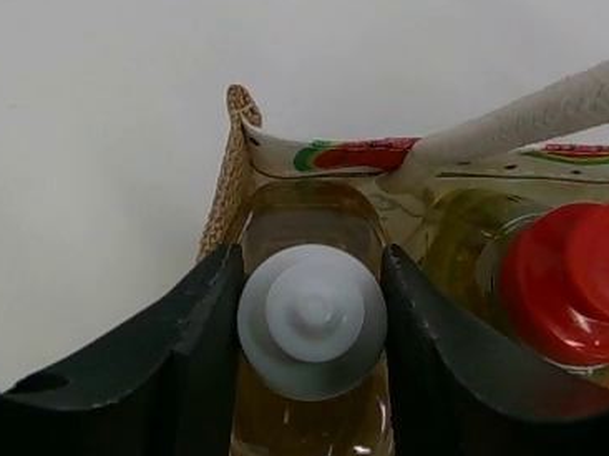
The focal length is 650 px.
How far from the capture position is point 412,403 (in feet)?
0.342

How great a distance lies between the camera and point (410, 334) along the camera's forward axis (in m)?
0.105

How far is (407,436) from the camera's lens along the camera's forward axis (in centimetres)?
11.0

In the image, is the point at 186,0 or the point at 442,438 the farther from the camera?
the point at 186,0

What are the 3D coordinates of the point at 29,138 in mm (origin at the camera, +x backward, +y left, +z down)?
(-324, 139, -45)

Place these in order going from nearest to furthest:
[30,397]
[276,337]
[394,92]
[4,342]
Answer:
[30,397], [276,337], [4,342], [394,92]

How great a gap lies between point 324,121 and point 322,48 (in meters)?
0.043

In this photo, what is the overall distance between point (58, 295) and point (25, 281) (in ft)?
0.059

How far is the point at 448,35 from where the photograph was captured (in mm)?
345

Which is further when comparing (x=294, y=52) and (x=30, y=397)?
(x=294, y=52)

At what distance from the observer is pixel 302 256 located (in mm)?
127

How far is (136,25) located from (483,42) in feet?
0.617

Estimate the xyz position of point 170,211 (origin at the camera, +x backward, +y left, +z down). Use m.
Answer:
(-0.316, 0.065, -0.008)

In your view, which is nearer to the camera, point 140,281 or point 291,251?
point 291,251

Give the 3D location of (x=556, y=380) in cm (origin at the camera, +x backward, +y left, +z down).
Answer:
(-7.7, -2.9, 1.8)

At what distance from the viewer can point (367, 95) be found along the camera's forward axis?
33.5 centimetres

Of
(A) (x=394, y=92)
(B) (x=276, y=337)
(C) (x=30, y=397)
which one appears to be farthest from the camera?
(A) (x=394, y=92)

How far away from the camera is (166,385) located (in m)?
0.079

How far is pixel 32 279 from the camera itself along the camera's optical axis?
0.306 m

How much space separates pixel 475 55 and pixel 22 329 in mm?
265

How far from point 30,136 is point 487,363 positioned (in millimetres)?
297

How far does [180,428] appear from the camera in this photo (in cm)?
8.5

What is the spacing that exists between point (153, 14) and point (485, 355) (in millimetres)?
308
